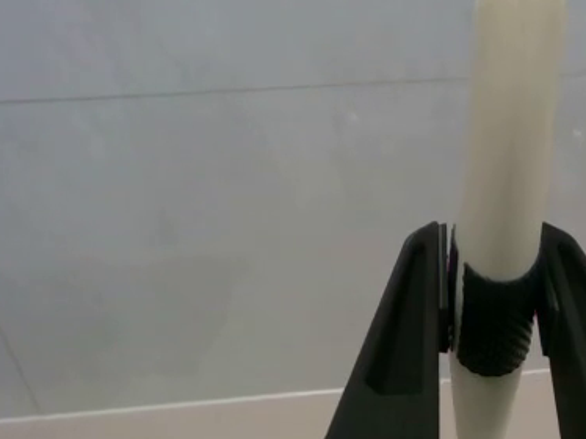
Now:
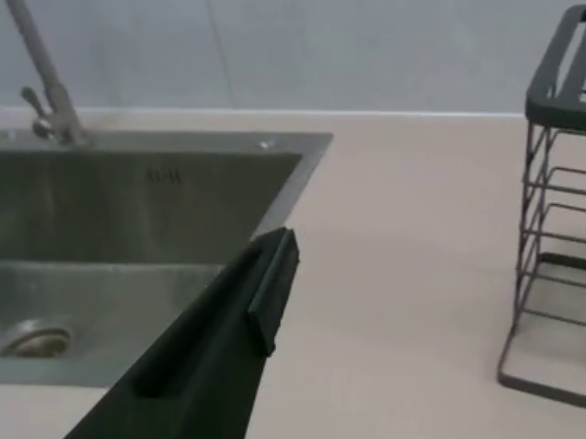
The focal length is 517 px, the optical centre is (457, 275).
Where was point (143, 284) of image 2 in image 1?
out of view
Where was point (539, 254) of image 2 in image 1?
out of view
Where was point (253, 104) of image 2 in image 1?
[59, 407]
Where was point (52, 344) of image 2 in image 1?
out of view
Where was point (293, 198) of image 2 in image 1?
out of view
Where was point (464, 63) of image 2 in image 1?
[297, 347]
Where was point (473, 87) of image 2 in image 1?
[311, 367]
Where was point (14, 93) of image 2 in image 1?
out of view
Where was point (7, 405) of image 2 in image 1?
out of view
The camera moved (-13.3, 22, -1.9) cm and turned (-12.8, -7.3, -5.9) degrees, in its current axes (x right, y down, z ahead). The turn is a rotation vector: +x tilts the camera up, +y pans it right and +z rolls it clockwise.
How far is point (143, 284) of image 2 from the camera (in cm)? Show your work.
Same point in image 1: out of view, so can't triangulate
Estimated depth: about 72.1 cm
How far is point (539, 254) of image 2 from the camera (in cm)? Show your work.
Same point in image 1: out of view, so can't triangulate
Estimated depth: about 47.9 cm
